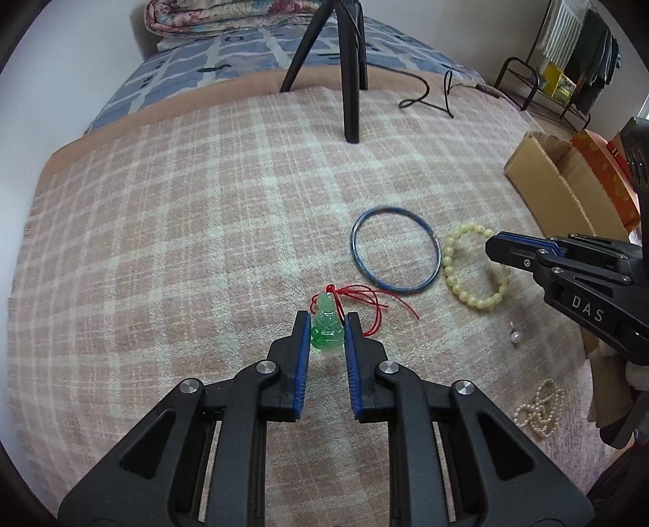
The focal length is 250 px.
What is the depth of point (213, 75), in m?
0.333
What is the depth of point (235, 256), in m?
0.162
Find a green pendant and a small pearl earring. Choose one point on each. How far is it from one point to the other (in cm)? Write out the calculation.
Green pendant: at (327, 335), depth ≈ 11.2 cm
Small pearl earring: at (514, 337), depth ≈ 14.3 cm
Difference in the image plane ≈ 14.6 cm
Depth difference = 14.3 - 11.2 = 3.1 cm
Total distance = √(difference in the image plane² + depth difference²) = √(14.6² + 3.1²) = 14.9 cm
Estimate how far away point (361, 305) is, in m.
0.154
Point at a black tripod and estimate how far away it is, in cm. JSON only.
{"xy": [357, 52], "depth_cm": 18.2}
